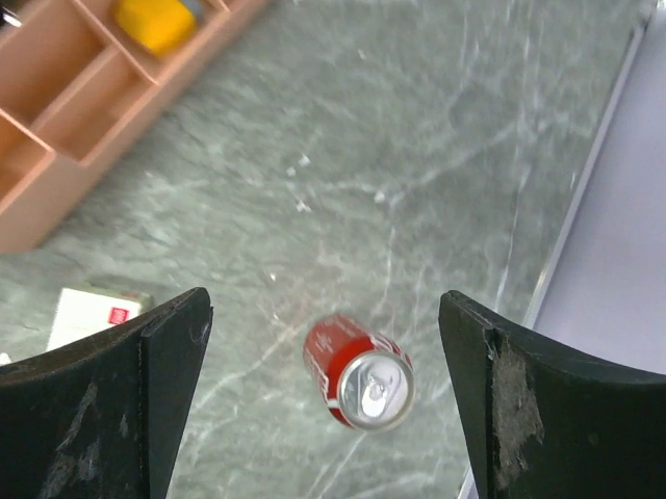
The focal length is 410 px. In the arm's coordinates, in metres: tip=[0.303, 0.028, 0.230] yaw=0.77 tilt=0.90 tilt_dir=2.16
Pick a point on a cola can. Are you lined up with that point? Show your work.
Cola can: at (361, 371)
Spot straight below the gripper: (280, 264)
Error right in the image ≈ 0.043 m
Error up in the image ≈ -0.064 m
Image right, in the arm's axes = (cos(yaw), sin(yaw)) = (cos(0.77), sin(0.77)) = (0.718, 0.696)
Image up, in the arm's axes = (-sin(yaw), cos(yaw)) = (-0.696, 0.718)
Move = error right × image right + error up × image up = 0.043 × (0.718, 0.696) + (-0.064) × (-0.696, 0.718) = (0.075, -0.016) m
Target = tip + move = (0.303, 0.028) + (0.075, -0.016) = (0.378, 0.012) m
Length of the move = √(0.075² + (-0.016)²) = 0.077 m
Lined up (within 0.02 m)? 0.077 ≥ 0.02, so no
